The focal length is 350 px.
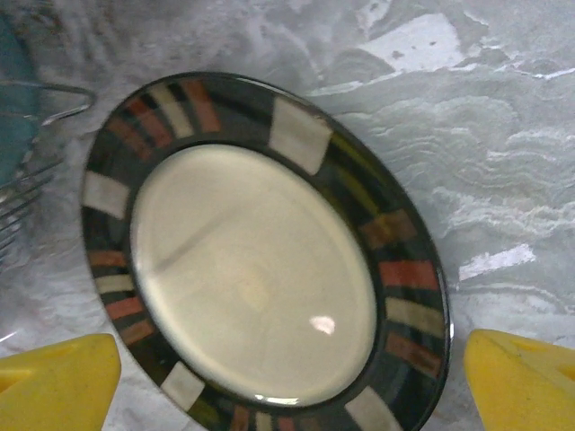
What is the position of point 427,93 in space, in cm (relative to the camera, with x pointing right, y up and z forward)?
(5.4, 4.7, 13.5)

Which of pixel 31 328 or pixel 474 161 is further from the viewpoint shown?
pixel 31 328

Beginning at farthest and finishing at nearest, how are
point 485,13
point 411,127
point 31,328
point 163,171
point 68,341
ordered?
point 31,328
point 163,171
point 411,127
point 485,13
point 68,341

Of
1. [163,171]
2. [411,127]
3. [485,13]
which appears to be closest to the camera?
[485,13]

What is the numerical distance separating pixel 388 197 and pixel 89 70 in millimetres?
200

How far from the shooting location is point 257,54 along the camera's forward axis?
0.16 metres

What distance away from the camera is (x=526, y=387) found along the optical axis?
0.235 ft

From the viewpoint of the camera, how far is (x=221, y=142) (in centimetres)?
16.7

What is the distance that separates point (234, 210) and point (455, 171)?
10.5cm

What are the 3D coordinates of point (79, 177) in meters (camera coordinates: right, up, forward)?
(-0.153, 0.028, 0.254)

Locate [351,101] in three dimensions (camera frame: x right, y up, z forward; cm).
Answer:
(2.7, 4.9, 14.9)

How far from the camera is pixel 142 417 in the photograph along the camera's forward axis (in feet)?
1.08

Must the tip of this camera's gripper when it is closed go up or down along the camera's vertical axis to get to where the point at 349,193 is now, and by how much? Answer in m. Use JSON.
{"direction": "up", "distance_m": 0.044}

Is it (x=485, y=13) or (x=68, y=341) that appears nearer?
(x=68, y=341)

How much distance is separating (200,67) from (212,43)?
0.045 ft

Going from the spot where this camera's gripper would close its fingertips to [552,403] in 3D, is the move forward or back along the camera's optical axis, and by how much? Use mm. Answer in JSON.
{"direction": "back", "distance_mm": 28}

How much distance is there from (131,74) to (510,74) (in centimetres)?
18.8

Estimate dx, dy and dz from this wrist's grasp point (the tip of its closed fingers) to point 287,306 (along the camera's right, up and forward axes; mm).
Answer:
(-2, -14, 96)

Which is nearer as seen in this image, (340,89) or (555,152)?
(555,152)

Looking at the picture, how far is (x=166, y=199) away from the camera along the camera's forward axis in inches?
7.99

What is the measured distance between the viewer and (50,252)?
12.16 inches

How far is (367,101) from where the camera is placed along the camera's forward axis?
5.75 inches

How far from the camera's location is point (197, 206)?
19.5 centimetres

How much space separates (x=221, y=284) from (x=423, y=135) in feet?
0.45

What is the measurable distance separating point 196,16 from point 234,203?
9.3 cm

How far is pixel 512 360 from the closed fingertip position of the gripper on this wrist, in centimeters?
5.1

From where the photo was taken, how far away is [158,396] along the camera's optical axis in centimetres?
30.3
